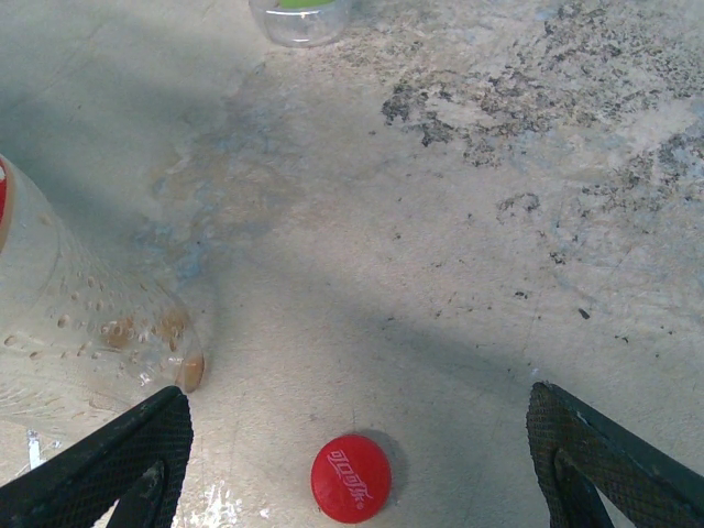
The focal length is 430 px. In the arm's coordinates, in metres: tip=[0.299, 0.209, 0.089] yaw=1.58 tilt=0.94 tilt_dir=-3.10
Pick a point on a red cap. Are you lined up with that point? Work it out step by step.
Red cap: pixel (351, 477)
Spot straight below the gripper: (370, 434)
Error right in the image ≈ -0.007 m
Error up in the image ≈ -0.015 m
Image right, in the arm's axes = (cos(yaw), sin(yaw)) = (cos(1.58), sin(1.58)) = (-0.009, 1.000)
Image up, in the arm's axes = (-sin(yaw), cos(yaw)) = (-1.000, -0.009)
Move = error right * image right + error up * image up = -0.007 * (-0.009, 1.000) + (-0.015) * (-1.000, -0.009) = (0.015, -0.007) m
Target = tip + move = (0.299, 0.209) + (0.015, -0.007) = (0.314, 0.202) m
Length of the move = sqrt(0.015^2 + (-0.007)^2) = 0.017 m
Lined up (within 0.02 m)? 0.017 < 0.02, so yes
